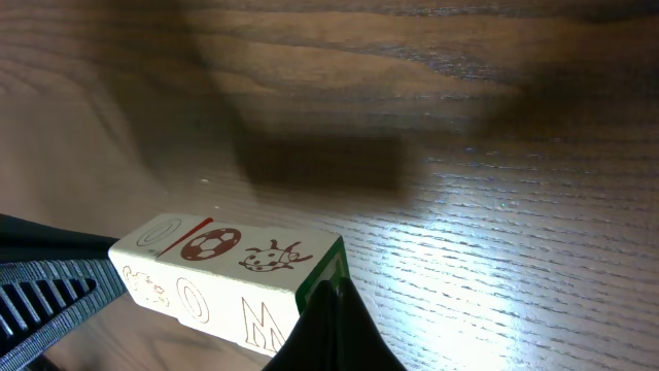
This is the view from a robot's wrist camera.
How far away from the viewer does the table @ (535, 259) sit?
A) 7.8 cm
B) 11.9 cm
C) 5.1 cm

B

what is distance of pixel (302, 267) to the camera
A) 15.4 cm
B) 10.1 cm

B

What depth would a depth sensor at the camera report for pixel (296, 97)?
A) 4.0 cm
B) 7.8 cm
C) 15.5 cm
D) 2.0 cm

C

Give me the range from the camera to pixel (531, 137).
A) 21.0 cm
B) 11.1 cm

B

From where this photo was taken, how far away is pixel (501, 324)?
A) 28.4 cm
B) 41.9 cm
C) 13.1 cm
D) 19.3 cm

C

